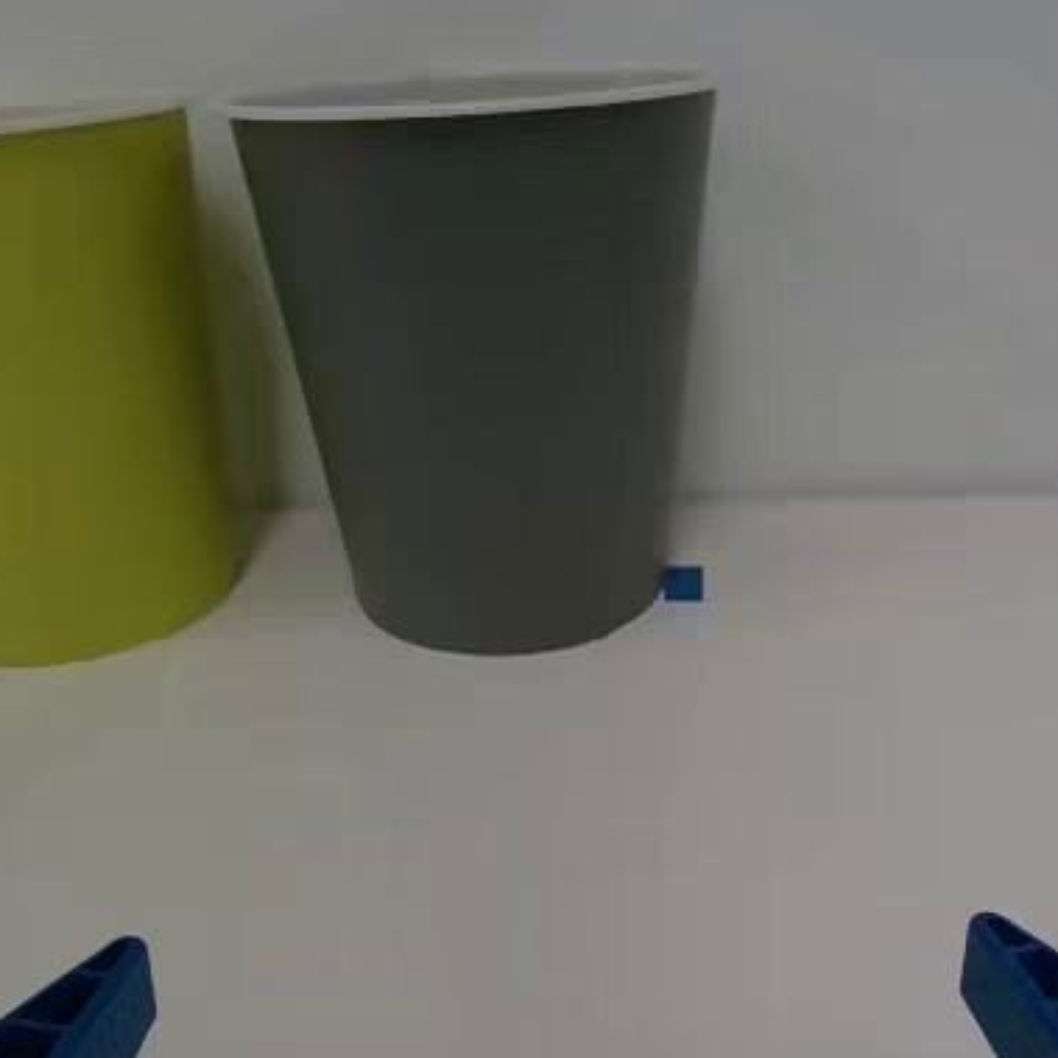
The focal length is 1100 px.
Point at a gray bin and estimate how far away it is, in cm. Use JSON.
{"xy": [492, 344], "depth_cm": 41.5}
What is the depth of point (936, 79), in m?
0.523
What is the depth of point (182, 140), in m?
0.466
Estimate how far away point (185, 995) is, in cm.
32.9
